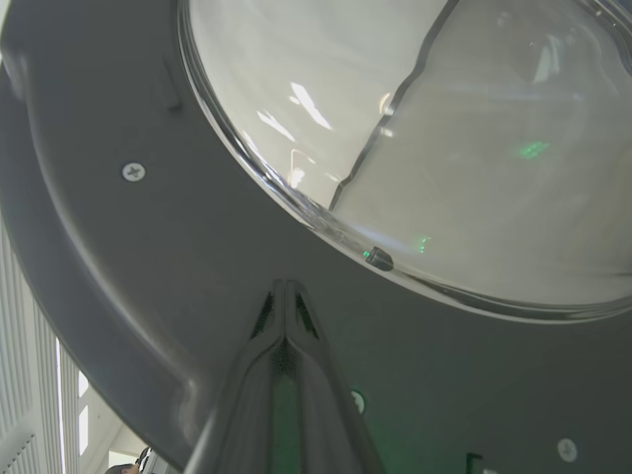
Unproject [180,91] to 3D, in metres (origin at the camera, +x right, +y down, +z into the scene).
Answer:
(-0.047, -0.050, 0.107)

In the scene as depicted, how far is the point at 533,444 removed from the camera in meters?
0.091

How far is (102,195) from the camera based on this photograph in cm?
8.3

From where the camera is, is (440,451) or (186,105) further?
(186,105)

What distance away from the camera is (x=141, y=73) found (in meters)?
0.102

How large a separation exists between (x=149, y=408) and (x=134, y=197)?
2.16 inches

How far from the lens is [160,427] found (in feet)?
0.221

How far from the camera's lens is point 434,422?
0.286ft

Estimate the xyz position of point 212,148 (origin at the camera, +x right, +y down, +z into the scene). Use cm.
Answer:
(-3.4, -3.0, 10.5)

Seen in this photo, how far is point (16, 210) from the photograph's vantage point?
0.076 meters

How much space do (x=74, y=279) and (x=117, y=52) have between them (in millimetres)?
79

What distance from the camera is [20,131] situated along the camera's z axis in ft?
0.272

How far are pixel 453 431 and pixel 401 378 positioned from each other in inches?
0.68

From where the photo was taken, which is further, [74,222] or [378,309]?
[378,309]

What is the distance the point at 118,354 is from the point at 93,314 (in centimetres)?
1.2

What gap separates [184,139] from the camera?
0.328ft

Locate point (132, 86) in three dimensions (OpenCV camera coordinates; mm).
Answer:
(-60, -49, 99)

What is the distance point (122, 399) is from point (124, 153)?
6.7cm

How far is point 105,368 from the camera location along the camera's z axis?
2.74 inches

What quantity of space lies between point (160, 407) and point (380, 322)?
0.205 ft
